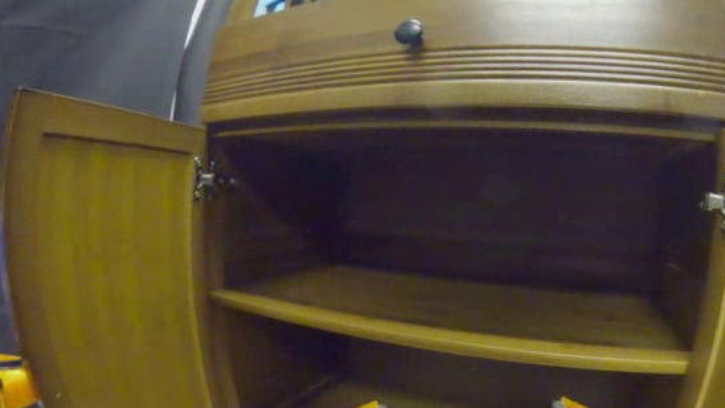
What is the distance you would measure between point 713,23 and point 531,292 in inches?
16.65

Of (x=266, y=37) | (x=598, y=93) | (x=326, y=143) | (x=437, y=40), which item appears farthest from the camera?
(x=326, y=143)

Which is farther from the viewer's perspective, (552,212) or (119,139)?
(552,212)

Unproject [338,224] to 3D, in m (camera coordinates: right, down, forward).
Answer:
(-0.042, 0.038, 0.716)

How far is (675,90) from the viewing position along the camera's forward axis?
0.231 m

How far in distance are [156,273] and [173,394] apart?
0.494 ft

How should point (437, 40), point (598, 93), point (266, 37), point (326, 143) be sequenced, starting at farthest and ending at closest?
1. point (326, 143)
2. point (266, 37)
3. point (437, 40)
4. point (598, 93)

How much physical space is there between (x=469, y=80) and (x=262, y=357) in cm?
47.1

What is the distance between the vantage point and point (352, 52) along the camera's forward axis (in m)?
0.353

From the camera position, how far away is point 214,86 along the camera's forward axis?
434 mm

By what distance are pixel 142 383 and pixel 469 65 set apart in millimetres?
448

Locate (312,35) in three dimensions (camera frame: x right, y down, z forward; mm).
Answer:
(-55, -181, 377)

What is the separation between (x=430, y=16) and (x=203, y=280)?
379mm

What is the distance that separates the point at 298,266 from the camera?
24.42 inches

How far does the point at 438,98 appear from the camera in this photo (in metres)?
0.313

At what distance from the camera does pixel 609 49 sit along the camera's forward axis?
0.836 ft

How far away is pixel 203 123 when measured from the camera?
0.441m

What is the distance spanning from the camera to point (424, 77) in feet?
1.049

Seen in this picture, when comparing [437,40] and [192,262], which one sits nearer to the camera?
[437,40]

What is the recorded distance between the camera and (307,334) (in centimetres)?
64.2

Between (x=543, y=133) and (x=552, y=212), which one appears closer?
(x=543, y=133)

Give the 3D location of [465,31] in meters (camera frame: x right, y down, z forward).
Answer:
(0.073, -0.158, 0.307)

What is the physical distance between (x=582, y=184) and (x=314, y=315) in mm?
421
